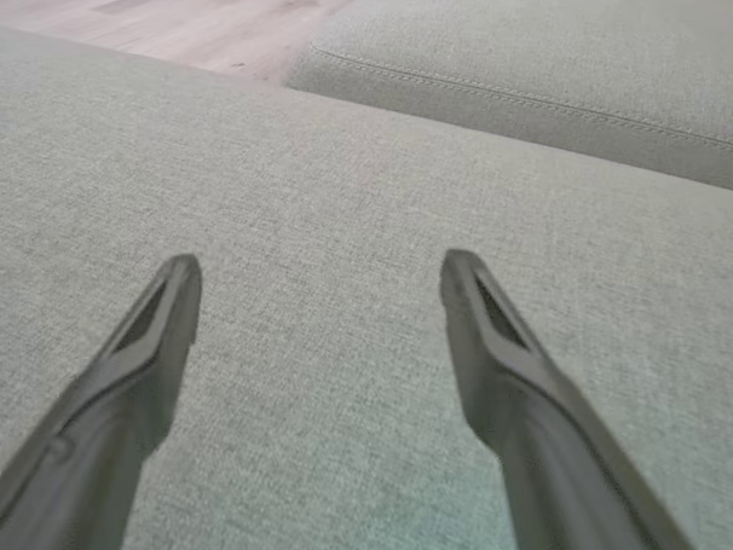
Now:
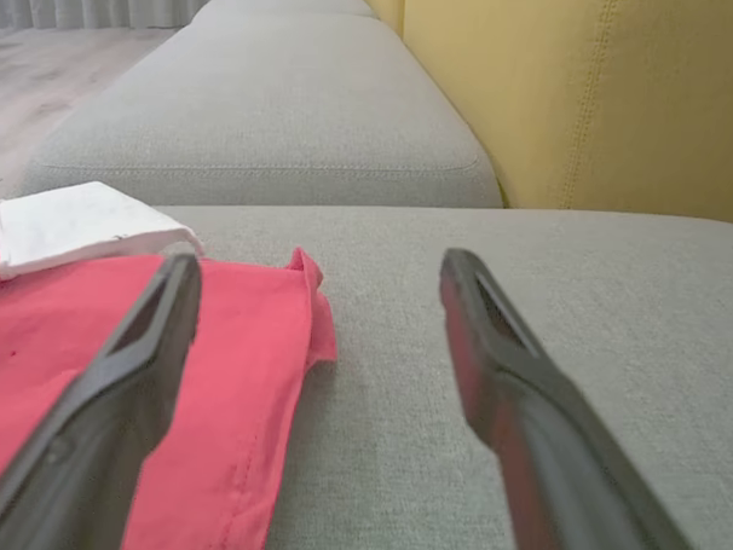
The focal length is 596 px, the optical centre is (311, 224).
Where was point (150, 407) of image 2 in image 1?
on the gripper
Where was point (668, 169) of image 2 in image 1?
out of view
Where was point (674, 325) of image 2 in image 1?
out of view
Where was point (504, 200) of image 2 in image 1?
out of view
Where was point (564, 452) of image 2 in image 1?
on the gripper
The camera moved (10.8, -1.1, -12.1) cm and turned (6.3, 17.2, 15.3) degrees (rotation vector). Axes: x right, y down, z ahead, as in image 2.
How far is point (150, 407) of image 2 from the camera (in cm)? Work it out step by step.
In image 1: it moves with the camera, so can't triangulate
Estimated depth: about 8.2 cm
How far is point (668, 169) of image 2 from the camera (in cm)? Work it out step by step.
In image 1: out of view, so can't triangulate
Estimated depth: about 58.5 cm
